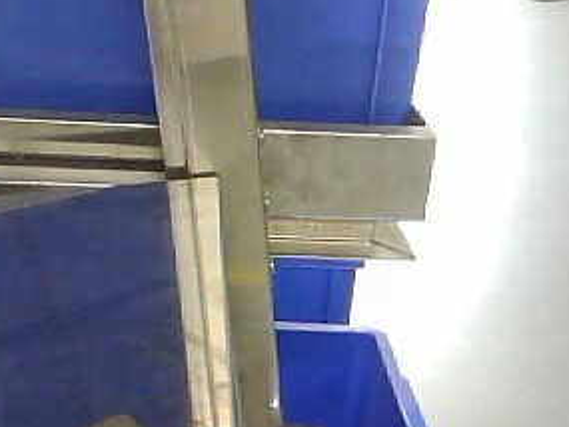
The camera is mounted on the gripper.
Guess how far the upright steel post at 206,108 is from the lens. (in cm) Use a full sentence.
The estimated depth of the upright steel post at 206,108 from the camera is 61.7 cm.
For this image, determine the depth of the point at 508,266. (in cm) Use a full sentence.
The image puts the point at 508,266 at a depth of 246.6 cm.
So how far away from us is the point at 36,326 in this picture (cm)? Use a full sentence.
Looking through the camera, the point at 36,326 is about 45.3 cm away.
So how far away from us is the point at 10,346 in this picture (cm)? Use a full sentence.
The distance from the camera to the point at 10,346 is 43.7 cm.
